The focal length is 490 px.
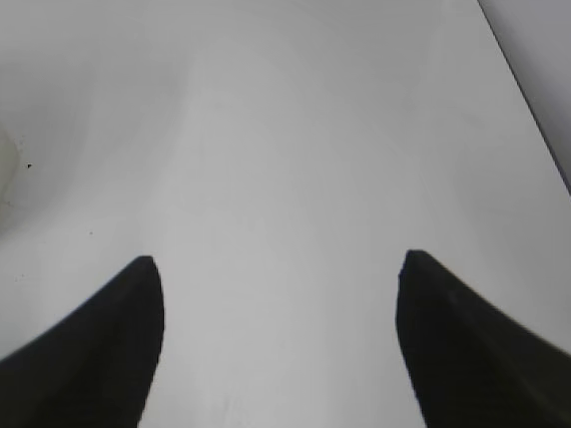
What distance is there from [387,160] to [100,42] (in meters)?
0.316

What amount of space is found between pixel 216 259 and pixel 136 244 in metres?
0.062

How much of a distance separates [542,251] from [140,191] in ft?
1.083

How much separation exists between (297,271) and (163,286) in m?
0.099

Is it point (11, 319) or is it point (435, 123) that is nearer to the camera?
point (11, 319)

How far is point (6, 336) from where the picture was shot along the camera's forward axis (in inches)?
13.21

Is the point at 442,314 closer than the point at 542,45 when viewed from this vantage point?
Yes

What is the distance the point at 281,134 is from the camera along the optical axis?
0.450 metres

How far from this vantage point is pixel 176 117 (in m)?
0.453

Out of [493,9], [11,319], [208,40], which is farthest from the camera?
[493,9]

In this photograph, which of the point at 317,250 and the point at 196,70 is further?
the point at 196,70

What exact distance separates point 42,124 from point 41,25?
0.471 ft

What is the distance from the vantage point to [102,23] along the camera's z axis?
20.43 inches

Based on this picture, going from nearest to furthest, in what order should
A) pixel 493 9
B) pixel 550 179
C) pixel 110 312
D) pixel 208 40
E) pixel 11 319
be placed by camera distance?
pixel 110 312
pixel 11 319
pixel 550 179
pixel 208 40
pixel 493 9

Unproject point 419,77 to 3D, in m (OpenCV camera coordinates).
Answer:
(0.139, -0.142, 0.507)

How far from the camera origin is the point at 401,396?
1.087 ft

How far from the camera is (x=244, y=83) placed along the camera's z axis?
19.07 inches

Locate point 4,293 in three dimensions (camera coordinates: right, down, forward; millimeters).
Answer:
(-197, 55, 351)

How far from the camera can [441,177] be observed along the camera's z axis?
1.427ft

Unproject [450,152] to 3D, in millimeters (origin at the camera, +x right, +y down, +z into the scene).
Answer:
(152, -57, 452)

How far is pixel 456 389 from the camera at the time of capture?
3.55 inches

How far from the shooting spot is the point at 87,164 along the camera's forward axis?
16.41 inches

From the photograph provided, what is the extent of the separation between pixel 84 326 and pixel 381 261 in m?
0.318
